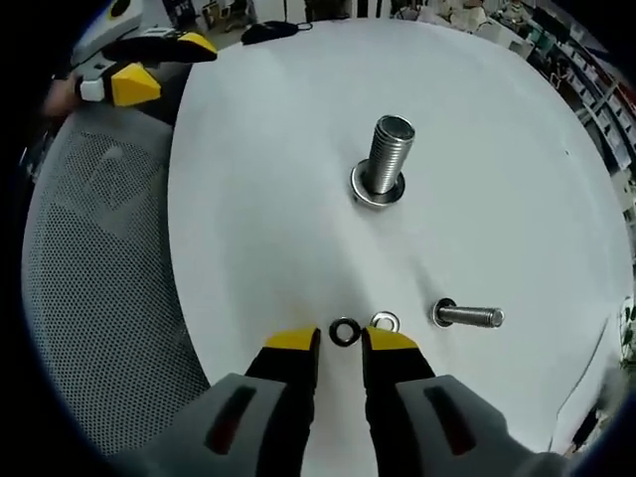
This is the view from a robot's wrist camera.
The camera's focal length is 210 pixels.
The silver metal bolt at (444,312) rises 6.4 centimeters from the table.
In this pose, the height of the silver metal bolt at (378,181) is 6.7 centimeters.
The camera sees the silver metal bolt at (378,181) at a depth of 12.0 centimeters.
